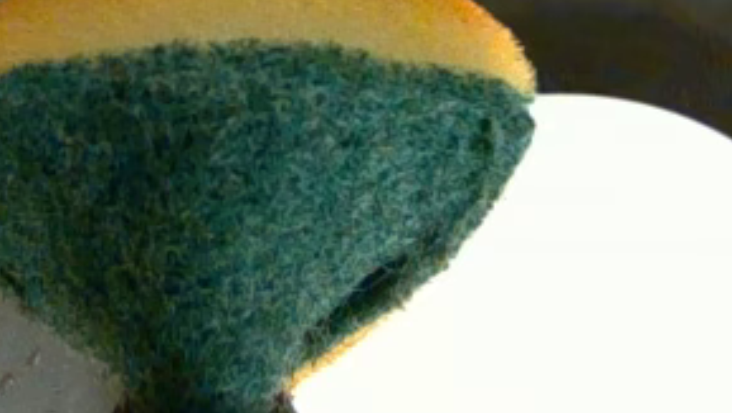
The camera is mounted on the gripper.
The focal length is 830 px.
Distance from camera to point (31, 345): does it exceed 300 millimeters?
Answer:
no
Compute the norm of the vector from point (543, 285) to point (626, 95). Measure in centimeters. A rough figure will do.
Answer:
6 centimeters
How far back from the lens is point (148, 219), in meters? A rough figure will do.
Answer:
0.07 meters
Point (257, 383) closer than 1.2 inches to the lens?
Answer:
no
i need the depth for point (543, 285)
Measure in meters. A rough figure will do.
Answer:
0.24 meters
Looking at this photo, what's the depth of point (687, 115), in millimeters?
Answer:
240 millimeters
